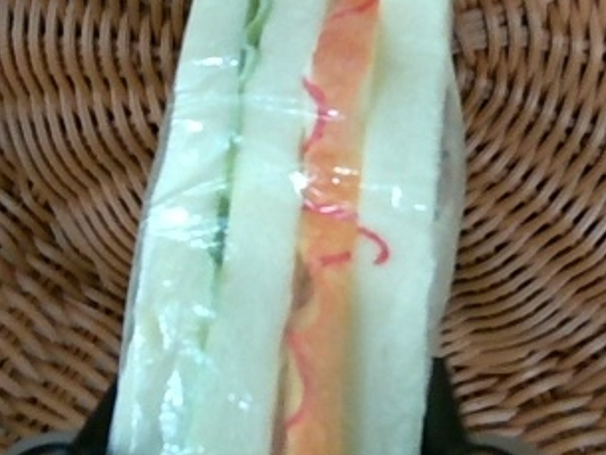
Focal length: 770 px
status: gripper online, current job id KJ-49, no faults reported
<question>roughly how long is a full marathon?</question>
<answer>about 42 kilometers</answer>
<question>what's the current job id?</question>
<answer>the current job id is KJ-49.</answer>
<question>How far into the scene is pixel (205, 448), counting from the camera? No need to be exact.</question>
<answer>Around 12 cm.</answer>
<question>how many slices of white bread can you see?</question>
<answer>there are three slices of white bread.</answer>
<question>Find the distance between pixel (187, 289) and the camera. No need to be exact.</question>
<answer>Pixel (187, 289) sits about 13 cm away.</answer>
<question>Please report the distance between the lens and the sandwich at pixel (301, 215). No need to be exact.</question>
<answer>13 cm from the camera.</answer>
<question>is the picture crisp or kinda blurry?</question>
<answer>it's a bit soft and blurry, without much fine detail.</answer>
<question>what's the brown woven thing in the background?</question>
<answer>it looks like a wicker basket.</answer>
